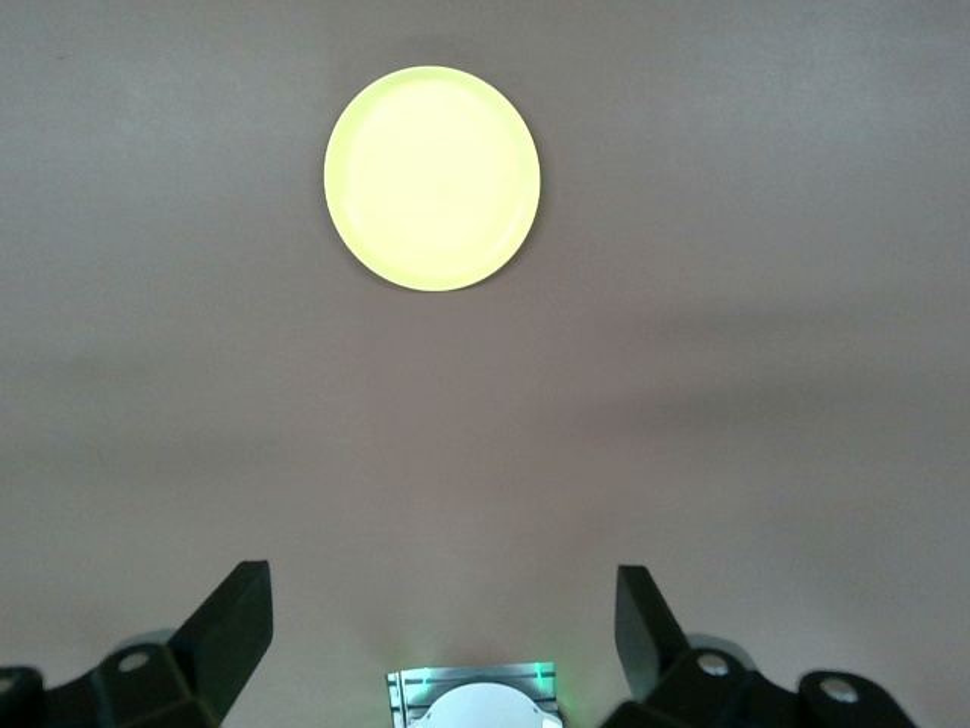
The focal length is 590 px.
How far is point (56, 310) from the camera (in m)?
0.543
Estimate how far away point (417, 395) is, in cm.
57.5
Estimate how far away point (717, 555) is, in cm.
63.5
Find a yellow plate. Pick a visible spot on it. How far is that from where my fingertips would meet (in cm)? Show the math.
Where the fingertips would meet: pixel (450, 580), depth ~ 16.4 cm
Yellow plate: pixel (432, 178), depth ~ 51.4 cm
Forward = object depth - fingertip depth = 51.4 - 16.4 = 35.0 cm
Right of the fingertips ~ -3.8 cm
Down from the fingertips ~ -22.5 cm
Distance = sqrt(forward**2 + right**2 + down**2) = sqrt(35.0**2 + (-3.8)**2 + (-22.5)**2) = 41.8 cm
